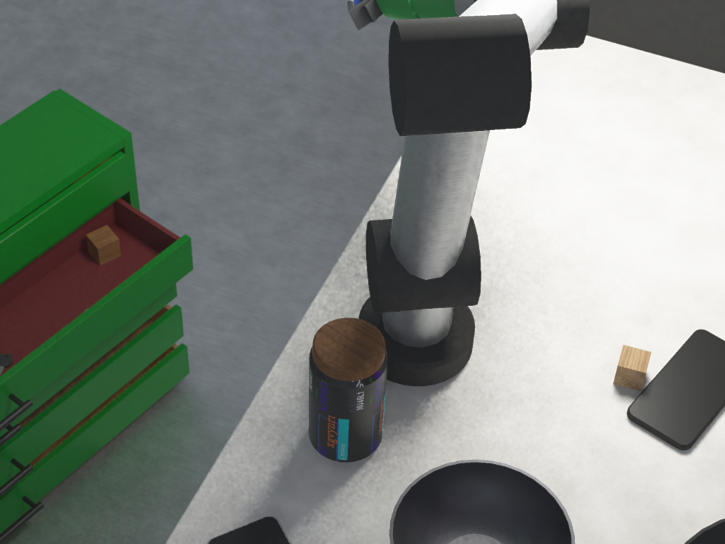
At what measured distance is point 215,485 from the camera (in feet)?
4.49

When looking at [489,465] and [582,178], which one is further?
[582,178]

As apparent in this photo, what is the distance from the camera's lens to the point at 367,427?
1352mm

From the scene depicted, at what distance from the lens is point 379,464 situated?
1390 mm

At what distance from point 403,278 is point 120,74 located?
183.6 cm

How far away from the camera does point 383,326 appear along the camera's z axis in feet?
4.80

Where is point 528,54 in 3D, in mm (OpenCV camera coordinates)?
(127, -167, 1115)

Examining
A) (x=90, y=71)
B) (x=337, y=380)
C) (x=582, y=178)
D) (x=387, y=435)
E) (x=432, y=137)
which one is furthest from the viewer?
(x=90, y=71)

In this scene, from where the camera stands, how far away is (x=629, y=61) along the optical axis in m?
1.82

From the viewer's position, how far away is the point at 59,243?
2.25 metres

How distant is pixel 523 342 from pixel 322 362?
287 millimetres

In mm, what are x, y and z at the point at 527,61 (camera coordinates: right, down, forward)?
(126, -161, 1114)

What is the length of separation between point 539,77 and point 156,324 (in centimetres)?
84.5

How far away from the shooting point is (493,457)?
140.0cm

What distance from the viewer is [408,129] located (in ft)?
3.72

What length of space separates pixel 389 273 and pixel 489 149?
1.287 feet

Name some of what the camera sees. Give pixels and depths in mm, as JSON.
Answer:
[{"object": "block", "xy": [631, 367], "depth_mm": 1444}]

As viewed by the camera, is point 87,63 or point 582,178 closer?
point 582,178
